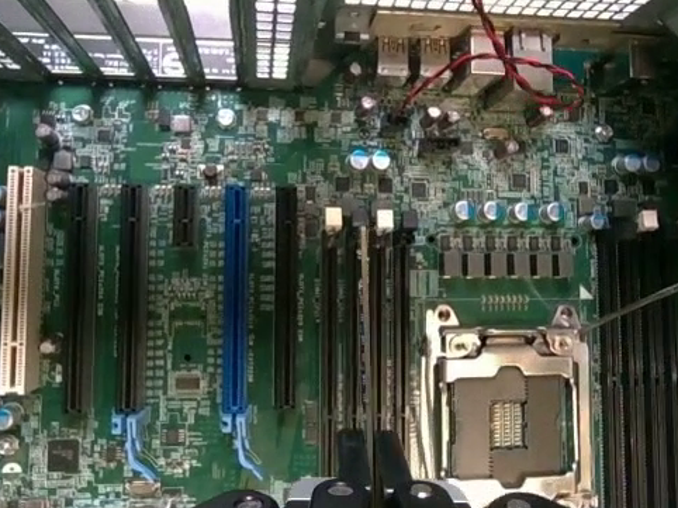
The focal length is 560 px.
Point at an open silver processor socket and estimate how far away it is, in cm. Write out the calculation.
Pixel: (507, 421)
Endpoints: (419, 409), (590, 409)
Apparent size = 590 - 419 = 171 px
True size ~ 7.7 cm
Distance = focal length * true size / apparent size = 560 * 7.7 / 171 = 25.2 cm
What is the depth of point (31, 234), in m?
0.209
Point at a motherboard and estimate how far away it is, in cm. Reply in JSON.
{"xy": [184, 356], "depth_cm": 22.4}
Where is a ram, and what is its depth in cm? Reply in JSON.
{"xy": [365, 345], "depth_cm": 23.0}
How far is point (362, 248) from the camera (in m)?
0.231
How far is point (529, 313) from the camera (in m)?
0.242
